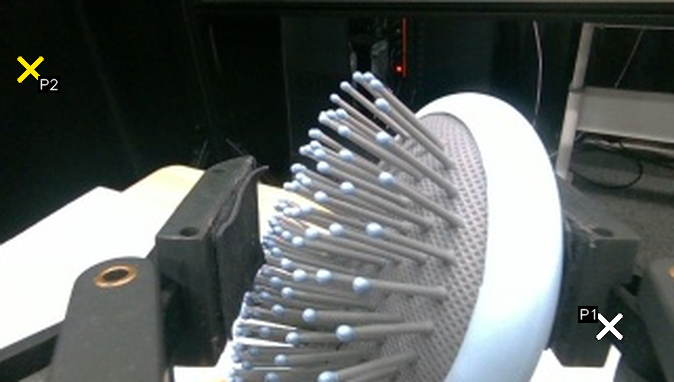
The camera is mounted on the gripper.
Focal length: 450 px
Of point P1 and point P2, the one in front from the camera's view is point P1.
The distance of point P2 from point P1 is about 123.8 cm.
